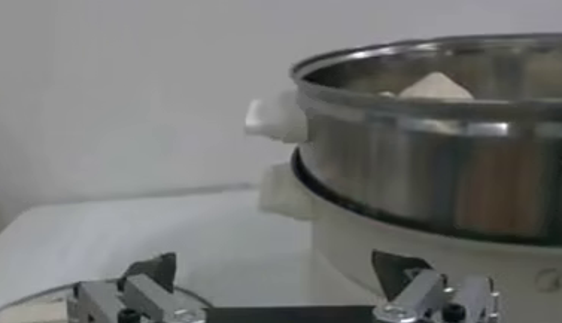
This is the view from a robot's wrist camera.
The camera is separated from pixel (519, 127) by 24.9 cm.
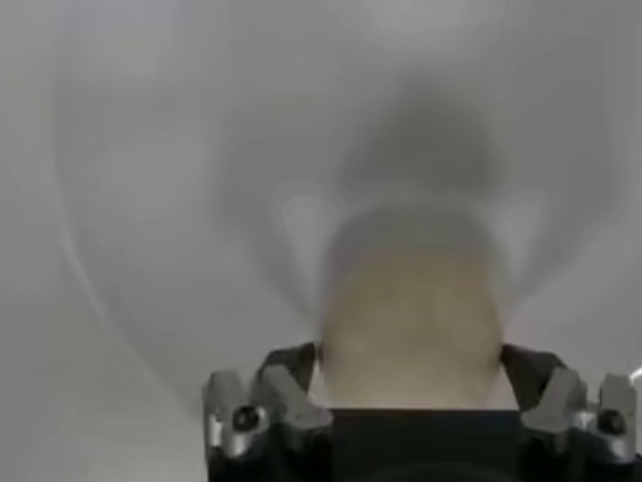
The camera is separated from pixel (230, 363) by 25.5 cm.
